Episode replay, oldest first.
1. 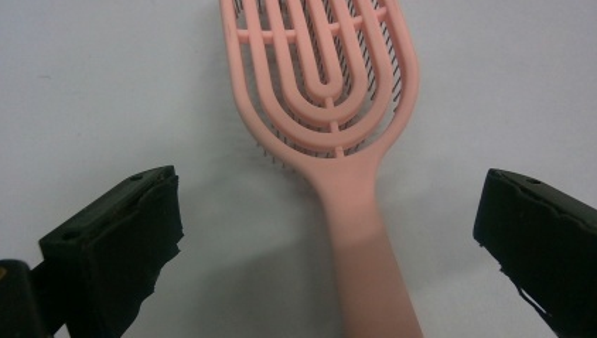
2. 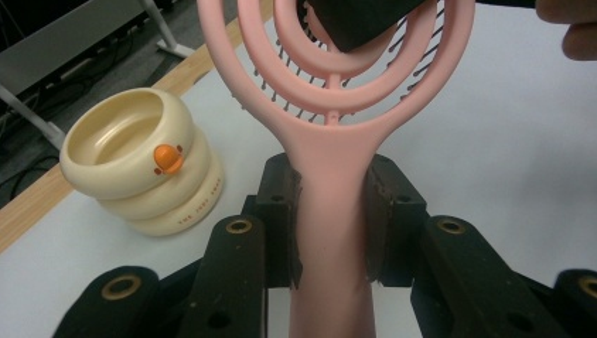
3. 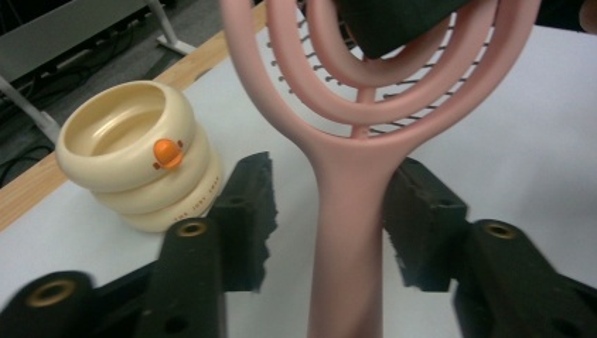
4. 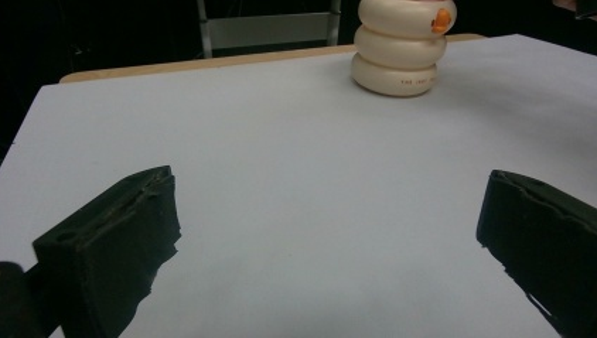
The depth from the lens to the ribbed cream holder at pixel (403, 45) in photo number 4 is 31.7 cm.
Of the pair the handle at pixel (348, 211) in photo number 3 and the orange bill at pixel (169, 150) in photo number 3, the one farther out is the orange bill.
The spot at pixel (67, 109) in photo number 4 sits 30.6 cm from the camera.
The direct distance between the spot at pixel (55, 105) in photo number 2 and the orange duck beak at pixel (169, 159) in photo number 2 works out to 190.2 cm.
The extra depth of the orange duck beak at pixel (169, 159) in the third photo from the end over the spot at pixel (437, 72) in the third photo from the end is 13.2 cm.
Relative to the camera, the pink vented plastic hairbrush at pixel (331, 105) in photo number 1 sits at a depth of 11.9 cm.
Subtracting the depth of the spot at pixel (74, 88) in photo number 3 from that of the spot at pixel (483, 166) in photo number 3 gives -135.3 cm.
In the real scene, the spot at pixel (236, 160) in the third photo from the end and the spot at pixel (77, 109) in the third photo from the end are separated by 169.1 cm, point to point.
